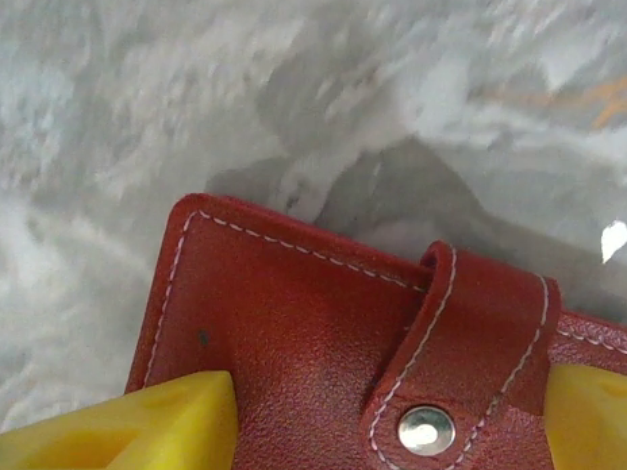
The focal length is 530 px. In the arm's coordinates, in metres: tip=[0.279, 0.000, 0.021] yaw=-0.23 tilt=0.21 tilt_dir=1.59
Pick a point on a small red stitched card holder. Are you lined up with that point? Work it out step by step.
Small red stitched card holder: pixel (339, 335)
Going straight down, the gripper lands at: (391, 393)
Error right in the picture ≈ -0.008 m
Error up in the picture ≈ 0.013 m
Picture right, in the arm's axes = (cos(yaw), sin(yaw)) = (cos(-0.23), sin(-0.23)) = (0.974, -0.228)
Picture up, in the arm's axes = (-sin(yaw), cos(yaw)) = (0.228, 0.974)
Move = error right · picture right + error up · picture up = -0.008 · (0.974, -0.228) + 0.013 · (0.228, 0.974) = (-0.005, 0.014) m
Target = tip + move = (0.279, 0.000) + (-0.005, 0.014) = (0.274, 0.014) m
Distance to move = √((-0.005)² + 0.014²) = 0.015 m
Lined up (within 0.02 m)? 0.015 < 0.02, so yes
